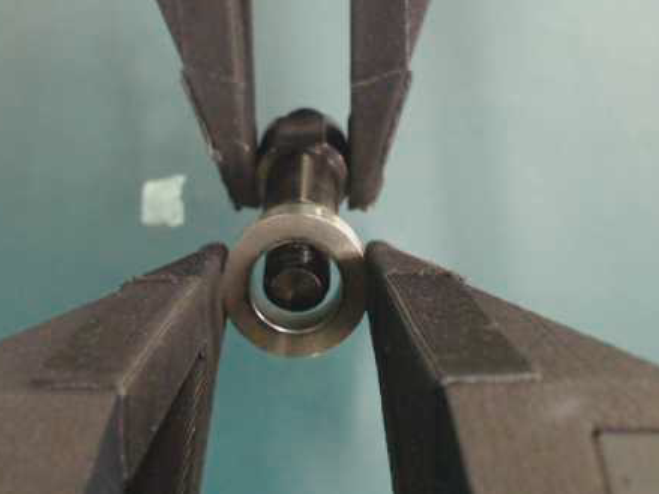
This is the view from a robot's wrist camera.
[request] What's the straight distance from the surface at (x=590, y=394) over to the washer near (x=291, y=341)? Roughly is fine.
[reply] about 8 cm
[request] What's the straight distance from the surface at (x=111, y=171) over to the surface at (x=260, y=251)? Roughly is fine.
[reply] about 9 cm
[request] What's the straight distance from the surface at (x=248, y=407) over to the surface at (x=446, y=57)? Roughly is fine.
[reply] about 11 cm
